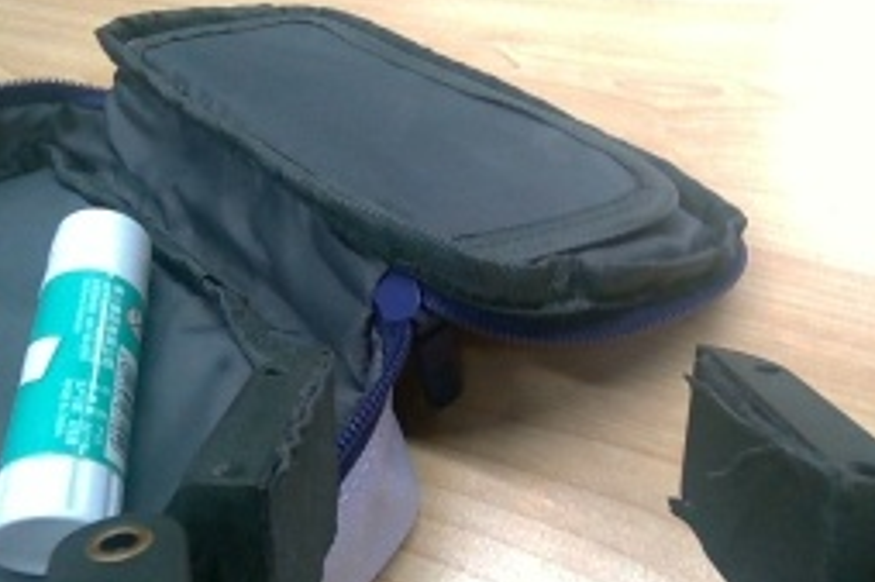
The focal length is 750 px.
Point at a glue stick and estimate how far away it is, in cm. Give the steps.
Location: (67, 435)
Edges: (22, 381), (132, 408)
Size in pixels = sqrt((132 - 22)^2 + (408 - 381)^2) = 113 px
True size: about 2.4 cm
Distance = focal length * true size / size in pixels = 750 * 2.4 / 113 = 15.9 cm
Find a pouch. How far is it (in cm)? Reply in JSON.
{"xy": [373, 198], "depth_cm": 17.0}
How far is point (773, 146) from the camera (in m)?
0.235
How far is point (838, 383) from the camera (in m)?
0.177
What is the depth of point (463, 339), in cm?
20.0
